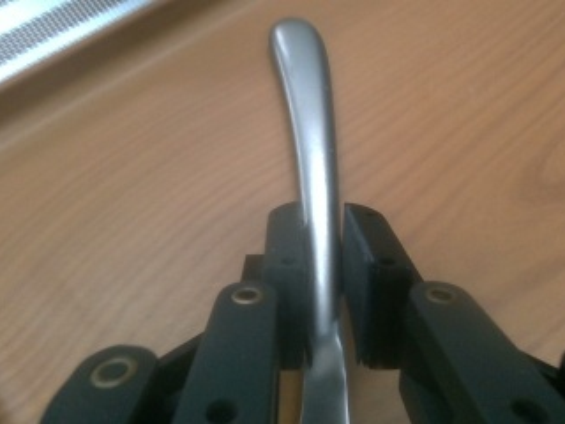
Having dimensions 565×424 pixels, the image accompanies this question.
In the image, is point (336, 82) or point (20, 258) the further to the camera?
point (336, 82)

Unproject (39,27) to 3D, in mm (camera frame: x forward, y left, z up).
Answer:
(136, 86, 66)

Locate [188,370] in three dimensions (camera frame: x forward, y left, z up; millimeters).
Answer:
(67, 16, -28)

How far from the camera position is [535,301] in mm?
118

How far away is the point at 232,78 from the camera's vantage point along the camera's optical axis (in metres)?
0.13

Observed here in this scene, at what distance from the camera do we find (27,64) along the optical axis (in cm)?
13.2

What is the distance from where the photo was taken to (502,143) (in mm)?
131

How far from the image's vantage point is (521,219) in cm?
12.4

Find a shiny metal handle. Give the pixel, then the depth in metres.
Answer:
(313, 149), 0.103 metres

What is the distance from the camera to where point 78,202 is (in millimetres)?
116

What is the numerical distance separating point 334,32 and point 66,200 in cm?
10.7

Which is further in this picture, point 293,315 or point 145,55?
point 145,55

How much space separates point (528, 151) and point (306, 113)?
0.08 m

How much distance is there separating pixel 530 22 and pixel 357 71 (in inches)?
2.91

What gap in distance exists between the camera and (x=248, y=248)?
0.12 metres

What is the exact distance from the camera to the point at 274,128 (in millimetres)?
127

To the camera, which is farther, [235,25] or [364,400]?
[235,25]

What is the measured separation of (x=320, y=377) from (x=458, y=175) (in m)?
0.08
